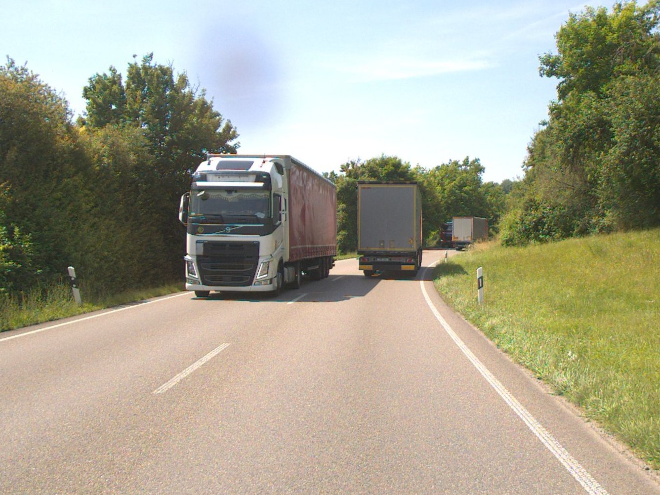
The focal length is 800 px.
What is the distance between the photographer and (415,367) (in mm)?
10141

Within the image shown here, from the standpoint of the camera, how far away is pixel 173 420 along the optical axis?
7.14m

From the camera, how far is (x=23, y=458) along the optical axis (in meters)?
5.87

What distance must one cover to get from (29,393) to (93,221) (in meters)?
16.2

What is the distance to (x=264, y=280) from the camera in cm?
2268

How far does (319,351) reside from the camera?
11.5 m

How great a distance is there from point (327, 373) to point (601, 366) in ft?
10.8

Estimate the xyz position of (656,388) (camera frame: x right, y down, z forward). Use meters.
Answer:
(3.29, 1.35, 7.83)

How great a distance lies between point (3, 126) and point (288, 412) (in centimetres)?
1726

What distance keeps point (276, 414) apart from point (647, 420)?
10.5ft

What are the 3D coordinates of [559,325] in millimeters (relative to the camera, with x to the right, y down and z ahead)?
(3931, 1271, 13463)

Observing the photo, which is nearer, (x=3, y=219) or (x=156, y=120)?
(x=3, y=219)

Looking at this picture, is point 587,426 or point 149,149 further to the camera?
point 149,149

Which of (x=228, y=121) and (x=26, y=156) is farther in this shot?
(x=228, y=121)

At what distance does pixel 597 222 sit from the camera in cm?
4937

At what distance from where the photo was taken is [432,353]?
37.3 feet

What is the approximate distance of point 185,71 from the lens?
33.8 m

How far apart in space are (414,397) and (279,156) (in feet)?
59.4

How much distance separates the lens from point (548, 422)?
6.89 meters

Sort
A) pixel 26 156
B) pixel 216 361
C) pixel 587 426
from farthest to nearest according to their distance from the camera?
pixel 26 156 > pixel 216 361 > pixel 587 426

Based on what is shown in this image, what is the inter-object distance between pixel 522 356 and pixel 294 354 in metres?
3.12

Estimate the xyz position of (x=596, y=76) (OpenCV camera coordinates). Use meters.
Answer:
(14.63, -8.96, 42.96)

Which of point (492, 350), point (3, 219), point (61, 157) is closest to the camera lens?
point (492, 350)
